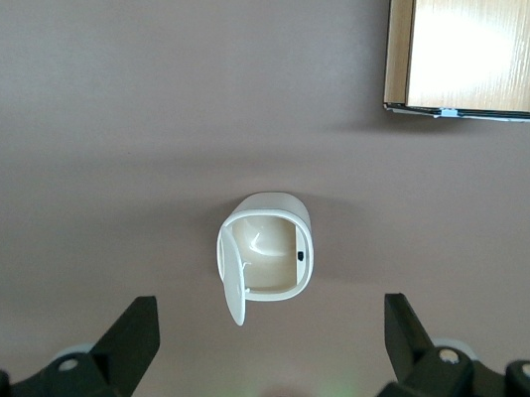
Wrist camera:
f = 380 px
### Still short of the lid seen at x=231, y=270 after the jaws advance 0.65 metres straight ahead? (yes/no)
no

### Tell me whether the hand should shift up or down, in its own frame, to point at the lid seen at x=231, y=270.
down

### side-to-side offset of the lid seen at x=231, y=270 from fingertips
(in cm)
left by 8 centimetres

